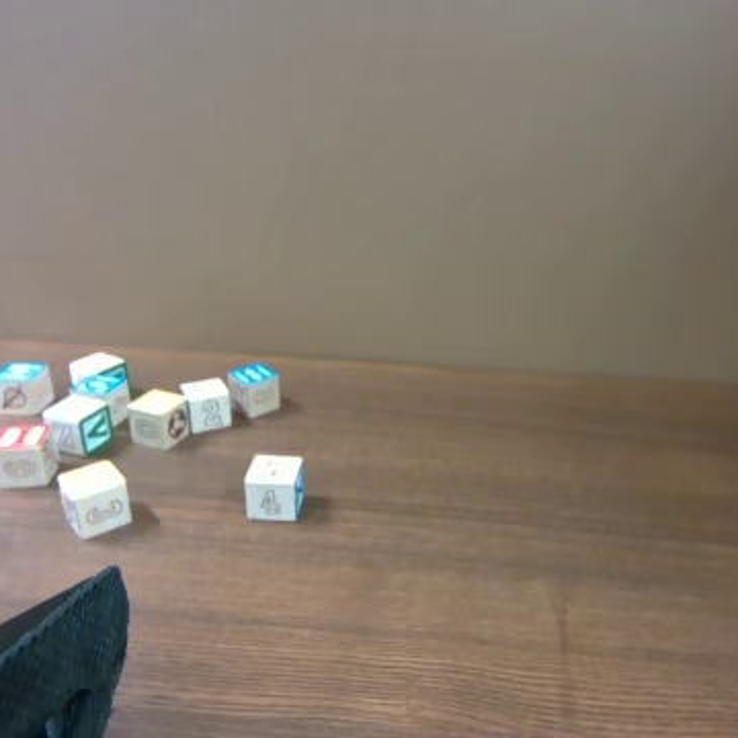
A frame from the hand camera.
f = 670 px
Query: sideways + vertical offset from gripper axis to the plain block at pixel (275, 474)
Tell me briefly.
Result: Move 0.107 metres left and 0.156 metres down.
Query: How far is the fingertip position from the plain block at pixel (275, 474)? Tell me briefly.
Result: Something like 0.329 metres.
